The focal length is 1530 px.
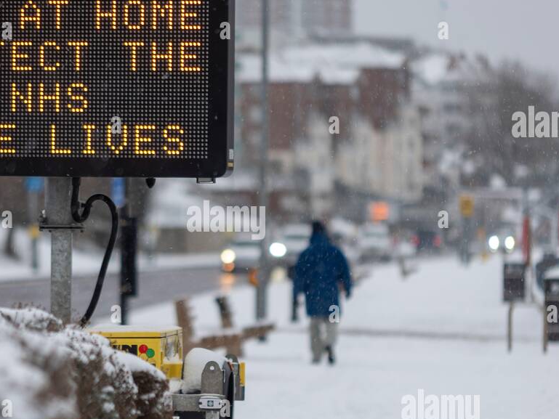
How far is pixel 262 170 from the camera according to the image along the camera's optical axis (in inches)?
1128

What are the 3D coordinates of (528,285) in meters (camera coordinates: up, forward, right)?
(-2.23, 45.36, 7.33)

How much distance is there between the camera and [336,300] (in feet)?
67.9

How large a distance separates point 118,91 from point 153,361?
5.20 feet

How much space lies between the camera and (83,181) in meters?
63.7

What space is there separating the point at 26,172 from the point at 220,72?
1.26 m

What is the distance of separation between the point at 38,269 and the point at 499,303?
20.2 meters

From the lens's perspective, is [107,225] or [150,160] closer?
[150,160]

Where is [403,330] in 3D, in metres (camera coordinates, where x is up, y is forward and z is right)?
(-2.22, 28.11, 2.27)

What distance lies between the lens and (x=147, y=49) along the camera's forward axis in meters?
8.76

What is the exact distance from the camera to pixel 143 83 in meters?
8.73

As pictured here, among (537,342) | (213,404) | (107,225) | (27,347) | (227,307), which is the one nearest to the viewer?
(27,347)

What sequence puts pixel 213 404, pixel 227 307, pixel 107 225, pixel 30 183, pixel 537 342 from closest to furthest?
pixel 213 404
pixel 227 307
pixel 537 342
pixel 30 183
pixel 107 225

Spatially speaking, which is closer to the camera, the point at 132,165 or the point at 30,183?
the point at 132,165

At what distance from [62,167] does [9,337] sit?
343cm

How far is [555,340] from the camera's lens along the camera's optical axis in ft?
82.4

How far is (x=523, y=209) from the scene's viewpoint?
68447 mm

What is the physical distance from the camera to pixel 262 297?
88.6ft

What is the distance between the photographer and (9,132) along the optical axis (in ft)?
28.9

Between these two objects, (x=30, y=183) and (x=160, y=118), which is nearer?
(x=160, y=118)

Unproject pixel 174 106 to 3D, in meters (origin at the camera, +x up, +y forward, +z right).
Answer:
(0.59, 8.75, -0.60)

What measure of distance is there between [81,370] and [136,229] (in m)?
11.2

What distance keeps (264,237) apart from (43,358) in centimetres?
2181
